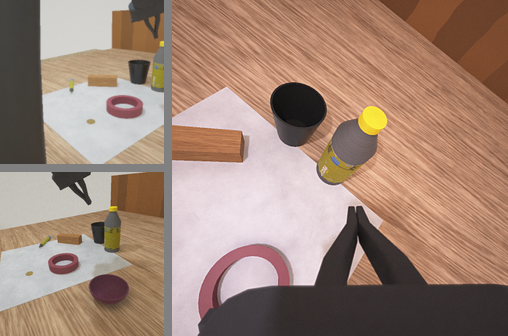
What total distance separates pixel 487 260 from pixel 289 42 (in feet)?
2.130

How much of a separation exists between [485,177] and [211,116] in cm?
62.7

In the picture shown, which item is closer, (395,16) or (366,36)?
(366,36)

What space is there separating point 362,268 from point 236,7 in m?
0.602

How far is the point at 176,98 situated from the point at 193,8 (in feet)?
0.738

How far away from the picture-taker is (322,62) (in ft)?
1.504

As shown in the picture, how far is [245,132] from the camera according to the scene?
33.9 cm

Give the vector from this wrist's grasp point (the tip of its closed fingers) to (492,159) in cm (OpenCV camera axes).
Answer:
(40.9, -5.6, 39.6)

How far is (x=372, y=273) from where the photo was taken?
1.063 ft

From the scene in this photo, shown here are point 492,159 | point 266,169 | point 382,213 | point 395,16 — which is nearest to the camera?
point 266,169

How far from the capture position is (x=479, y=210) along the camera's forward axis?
451mm

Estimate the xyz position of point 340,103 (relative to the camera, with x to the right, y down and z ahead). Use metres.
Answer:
(0.001, -0.144, 0.431)

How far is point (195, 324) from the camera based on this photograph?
23.6cm

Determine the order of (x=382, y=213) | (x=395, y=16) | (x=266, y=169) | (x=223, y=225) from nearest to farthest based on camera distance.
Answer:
(x=223, y=225) → (x=266, y=169) → (x=382, y=213) → (x=395, y=16)

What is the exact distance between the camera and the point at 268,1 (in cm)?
47.2

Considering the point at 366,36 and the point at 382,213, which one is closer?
the point at 382,213

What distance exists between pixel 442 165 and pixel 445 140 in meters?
0.080

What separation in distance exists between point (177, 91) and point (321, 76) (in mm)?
269

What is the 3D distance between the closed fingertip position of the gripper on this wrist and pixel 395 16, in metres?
0.745

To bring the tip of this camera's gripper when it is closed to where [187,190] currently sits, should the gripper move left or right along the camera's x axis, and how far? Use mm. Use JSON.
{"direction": "left", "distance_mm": 233}

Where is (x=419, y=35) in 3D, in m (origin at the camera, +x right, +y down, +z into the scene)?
(0.263, -0.438, 0.641)

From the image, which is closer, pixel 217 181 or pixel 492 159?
pixel 217 181

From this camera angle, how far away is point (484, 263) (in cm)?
40.3

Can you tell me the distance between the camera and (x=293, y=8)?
0.491 meters

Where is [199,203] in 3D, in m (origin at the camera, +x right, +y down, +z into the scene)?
(-0.203, 0.052, 0.280)

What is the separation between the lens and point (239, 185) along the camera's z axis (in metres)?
0.306

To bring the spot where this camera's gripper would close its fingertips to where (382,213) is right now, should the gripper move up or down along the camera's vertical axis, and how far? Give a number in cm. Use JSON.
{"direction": "down", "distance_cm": 5.4}
